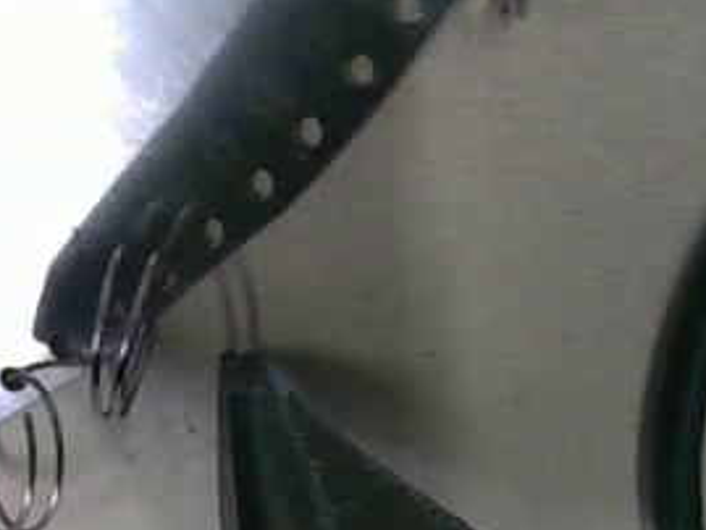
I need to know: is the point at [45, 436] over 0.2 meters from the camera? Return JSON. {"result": false}
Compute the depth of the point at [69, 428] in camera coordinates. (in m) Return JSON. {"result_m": 0.164}
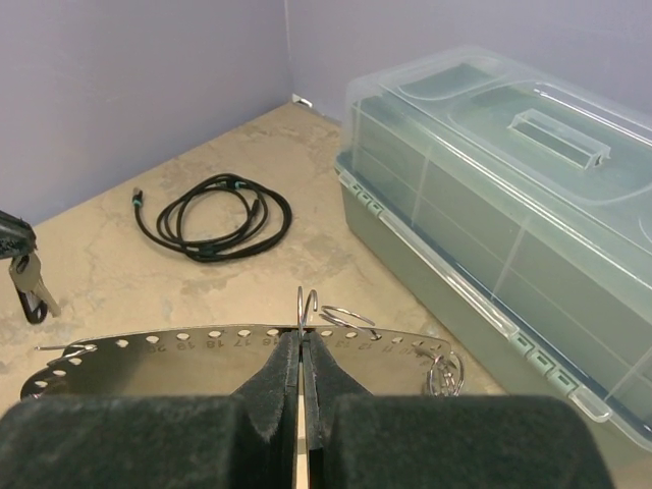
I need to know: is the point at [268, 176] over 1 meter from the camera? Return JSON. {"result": false}
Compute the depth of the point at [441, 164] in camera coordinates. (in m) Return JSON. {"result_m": 0.398}
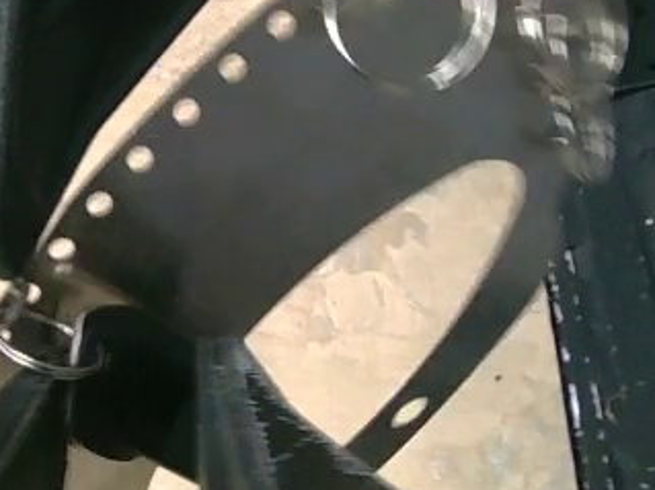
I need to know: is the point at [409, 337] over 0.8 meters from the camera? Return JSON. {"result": false}
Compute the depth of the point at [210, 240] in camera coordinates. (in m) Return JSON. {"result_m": 0.137}
